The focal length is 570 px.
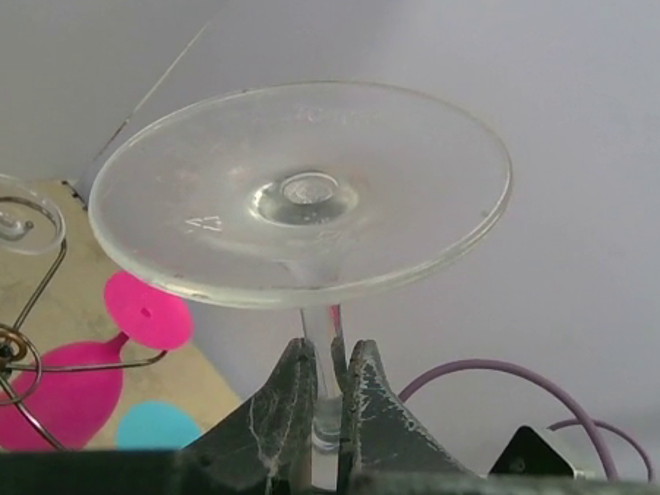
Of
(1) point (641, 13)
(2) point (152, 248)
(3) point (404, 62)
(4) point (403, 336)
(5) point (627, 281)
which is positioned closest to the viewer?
(2) point (152, 248)

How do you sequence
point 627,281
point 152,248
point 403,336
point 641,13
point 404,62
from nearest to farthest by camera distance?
point 152,248 → point 641,13 → point 627,281 → point 404,62 → point 403,336

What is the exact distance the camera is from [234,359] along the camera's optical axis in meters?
1.00

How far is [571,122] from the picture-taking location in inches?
28.61

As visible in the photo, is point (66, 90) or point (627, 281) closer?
point (627, 281)

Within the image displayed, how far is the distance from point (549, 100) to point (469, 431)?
1.661ft

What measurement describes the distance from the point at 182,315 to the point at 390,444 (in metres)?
0.41

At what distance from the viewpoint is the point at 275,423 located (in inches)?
3.49

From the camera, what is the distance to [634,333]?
2.445ft

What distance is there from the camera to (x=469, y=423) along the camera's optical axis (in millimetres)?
870

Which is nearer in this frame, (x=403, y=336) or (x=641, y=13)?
(x=641, y=13)

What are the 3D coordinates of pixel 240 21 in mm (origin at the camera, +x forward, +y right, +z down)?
(876, -134, -342)

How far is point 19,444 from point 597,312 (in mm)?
687

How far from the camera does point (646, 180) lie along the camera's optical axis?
705 mm

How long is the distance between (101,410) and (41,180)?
61.0cm

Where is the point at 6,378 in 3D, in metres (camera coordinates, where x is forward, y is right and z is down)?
(0.354, -0.195, 0.079)

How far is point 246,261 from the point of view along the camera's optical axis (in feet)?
0.30

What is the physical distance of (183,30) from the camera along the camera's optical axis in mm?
877

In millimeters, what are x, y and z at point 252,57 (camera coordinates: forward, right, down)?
(880, -117, -288)

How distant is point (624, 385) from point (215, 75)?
0.77 metres

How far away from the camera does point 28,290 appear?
806 millimetres

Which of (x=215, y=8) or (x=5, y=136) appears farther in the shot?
(x=215, y=8)

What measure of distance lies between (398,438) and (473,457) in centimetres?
88.0
